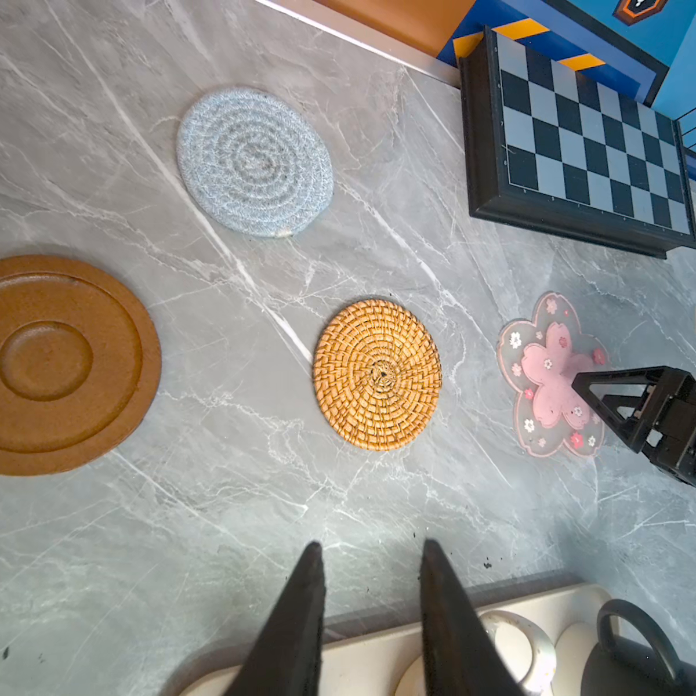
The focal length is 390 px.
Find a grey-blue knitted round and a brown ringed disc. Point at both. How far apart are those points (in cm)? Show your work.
Grey-blue knitted round: at (255, 160), depth ≈ 27.8 cm
Brown ringed disc: at (29, 364), depth ≈ 20.9 cm
Difference across the image ≈ 16.6 cm
Depth difference = 27.8 - 20.9 = 6.9 cm
Distance = sqrt(difference across the image^2 + depth difference^2) = sqrt(16.6^2 + 6.9^2) = 18.0 cm
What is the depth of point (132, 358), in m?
0.227
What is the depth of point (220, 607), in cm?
23.6
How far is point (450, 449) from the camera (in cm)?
32.1
